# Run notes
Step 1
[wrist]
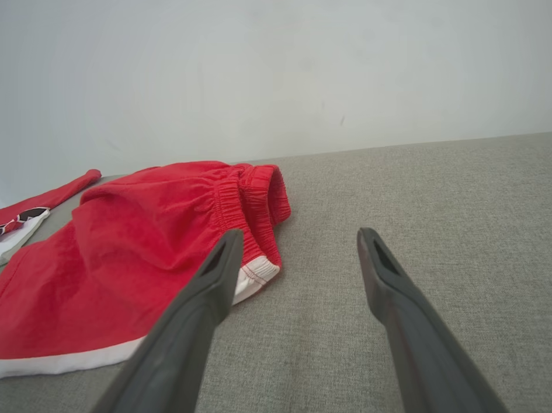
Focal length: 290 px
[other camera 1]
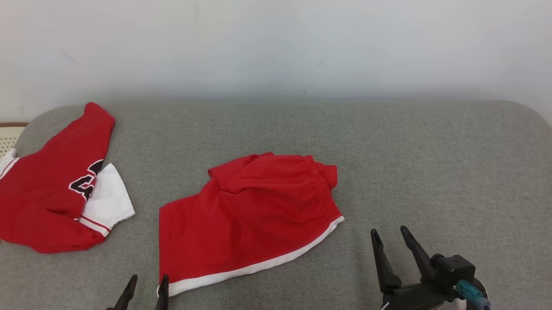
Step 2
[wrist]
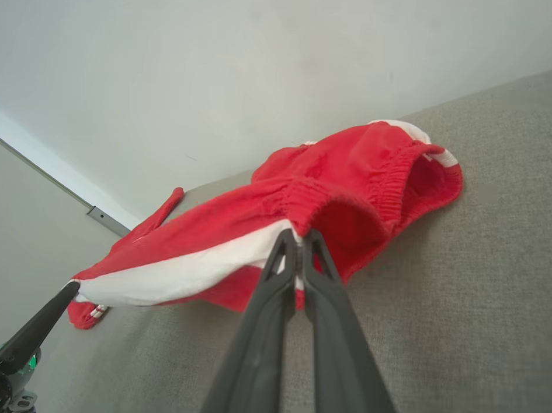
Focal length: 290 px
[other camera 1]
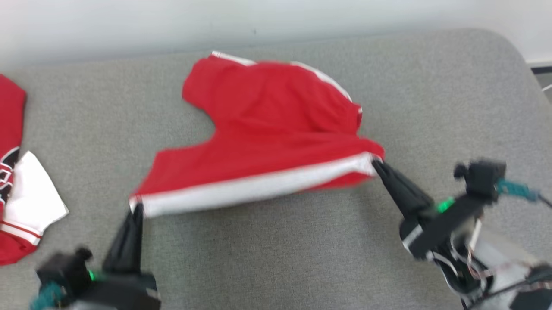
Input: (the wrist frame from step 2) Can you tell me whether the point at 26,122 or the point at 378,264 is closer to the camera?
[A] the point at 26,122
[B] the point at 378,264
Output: B
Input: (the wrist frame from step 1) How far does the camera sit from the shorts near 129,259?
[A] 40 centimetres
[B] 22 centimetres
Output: B
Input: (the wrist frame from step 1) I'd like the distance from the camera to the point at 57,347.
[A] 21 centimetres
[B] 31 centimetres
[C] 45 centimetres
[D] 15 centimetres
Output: A
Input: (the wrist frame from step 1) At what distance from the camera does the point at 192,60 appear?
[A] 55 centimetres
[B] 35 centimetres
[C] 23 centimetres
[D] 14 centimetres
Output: A
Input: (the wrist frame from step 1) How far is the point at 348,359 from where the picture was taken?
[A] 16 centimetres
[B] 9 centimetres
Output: A
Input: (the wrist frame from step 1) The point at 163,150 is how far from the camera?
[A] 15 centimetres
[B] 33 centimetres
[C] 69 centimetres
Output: C
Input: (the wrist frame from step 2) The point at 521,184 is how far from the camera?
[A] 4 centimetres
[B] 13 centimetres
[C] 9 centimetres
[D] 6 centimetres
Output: B
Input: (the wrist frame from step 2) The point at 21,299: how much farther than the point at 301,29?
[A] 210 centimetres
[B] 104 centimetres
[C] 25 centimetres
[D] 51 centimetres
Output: D
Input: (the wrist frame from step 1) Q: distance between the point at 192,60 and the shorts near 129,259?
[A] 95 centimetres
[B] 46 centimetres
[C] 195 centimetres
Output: B
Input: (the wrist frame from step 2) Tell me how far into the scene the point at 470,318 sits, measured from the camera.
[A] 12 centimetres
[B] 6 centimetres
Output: A
